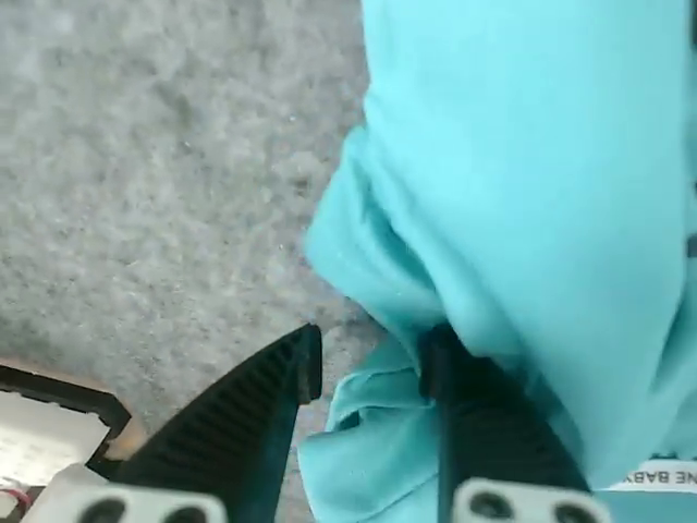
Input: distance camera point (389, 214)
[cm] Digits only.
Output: 10.9
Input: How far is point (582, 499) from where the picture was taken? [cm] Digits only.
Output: 7.5
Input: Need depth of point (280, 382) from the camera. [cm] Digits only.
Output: 10.7
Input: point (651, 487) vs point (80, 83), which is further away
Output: point (651, 487)
